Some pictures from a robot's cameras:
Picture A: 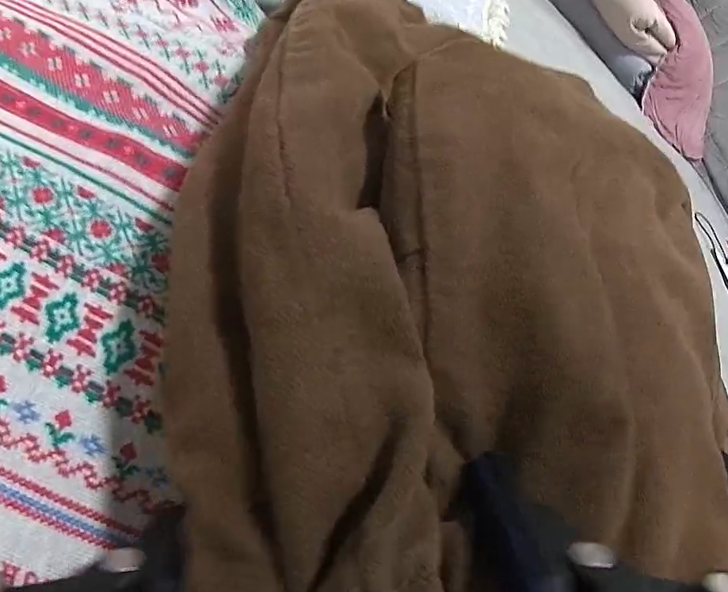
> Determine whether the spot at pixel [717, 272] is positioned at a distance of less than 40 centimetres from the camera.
No
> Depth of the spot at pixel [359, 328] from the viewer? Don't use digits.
Ten centimetres
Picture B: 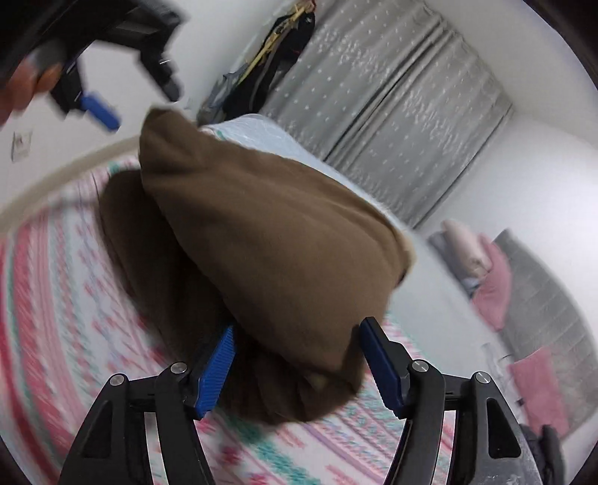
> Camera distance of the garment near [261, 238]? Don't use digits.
Ten centimetres
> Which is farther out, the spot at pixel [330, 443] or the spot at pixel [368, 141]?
The spot at pixel [368, 141]
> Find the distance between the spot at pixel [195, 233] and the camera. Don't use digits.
Eleven centimetres
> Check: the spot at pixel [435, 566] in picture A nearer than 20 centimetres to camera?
Yes
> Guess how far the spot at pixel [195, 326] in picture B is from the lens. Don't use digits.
Twelve centimetres
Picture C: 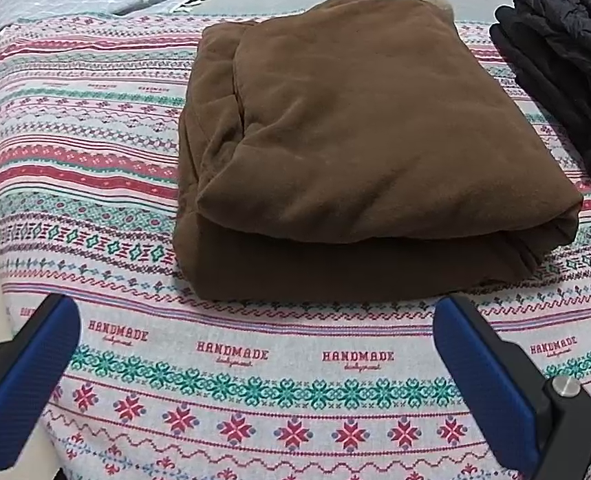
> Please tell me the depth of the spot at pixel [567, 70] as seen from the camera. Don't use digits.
Thirty-nine centimetres
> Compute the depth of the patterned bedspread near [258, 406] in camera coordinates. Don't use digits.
Twenty-one centimetres
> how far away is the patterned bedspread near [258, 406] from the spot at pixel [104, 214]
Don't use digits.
Nineteen centimetres
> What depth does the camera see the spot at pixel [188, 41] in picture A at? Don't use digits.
Seventeen centimetres
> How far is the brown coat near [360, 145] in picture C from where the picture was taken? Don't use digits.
Twenty-five centimetres
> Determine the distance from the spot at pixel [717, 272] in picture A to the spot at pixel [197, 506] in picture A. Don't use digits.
One hundred four centimetres
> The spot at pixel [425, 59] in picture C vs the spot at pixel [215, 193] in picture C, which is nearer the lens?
The spot at pixel [215, 193] in picture C
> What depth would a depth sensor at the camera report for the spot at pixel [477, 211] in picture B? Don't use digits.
One hundred eighty-five centimetres
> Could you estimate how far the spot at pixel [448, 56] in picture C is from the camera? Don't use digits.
Thirty-three centimetres
